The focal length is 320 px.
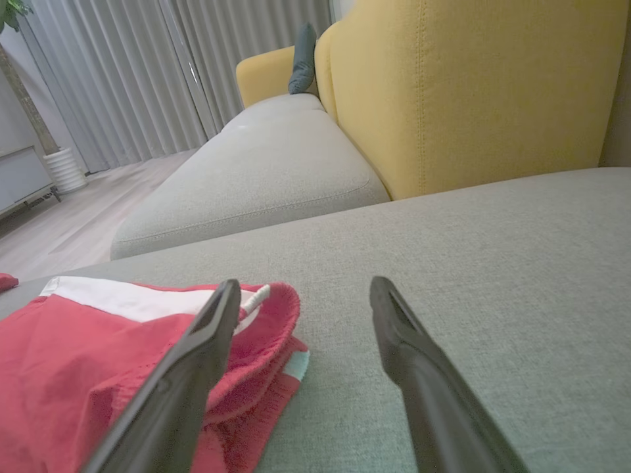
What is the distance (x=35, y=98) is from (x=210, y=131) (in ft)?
5.50

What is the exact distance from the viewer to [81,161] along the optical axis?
11.990 feet

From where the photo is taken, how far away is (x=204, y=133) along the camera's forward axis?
11.993ft

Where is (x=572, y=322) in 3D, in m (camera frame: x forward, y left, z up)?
(0.186, -0.148, -0.049)

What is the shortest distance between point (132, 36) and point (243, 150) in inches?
129.84

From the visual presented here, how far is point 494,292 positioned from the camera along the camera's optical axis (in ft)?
0.72

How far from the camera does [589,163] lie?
1.704 feet

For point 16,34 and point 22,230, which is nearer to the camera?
point 22,230

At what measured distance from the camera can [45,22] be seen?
10.096 feet

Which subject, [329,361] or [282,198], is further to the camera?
[282,198]

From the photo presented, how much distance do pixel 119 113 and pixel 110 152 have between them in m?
0.46

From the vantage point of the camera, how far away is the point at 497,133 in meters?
0.48

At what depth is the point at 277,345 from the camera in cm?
16.6

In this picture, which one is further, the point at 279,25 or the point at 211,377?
the point at 279,25

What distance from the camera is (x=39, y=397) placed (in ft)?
0.49

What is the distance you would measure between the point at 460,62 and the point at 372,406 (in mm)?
453

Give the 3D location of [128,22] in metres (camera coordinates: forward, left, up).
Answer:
(3.156, 1.817, 2.082)
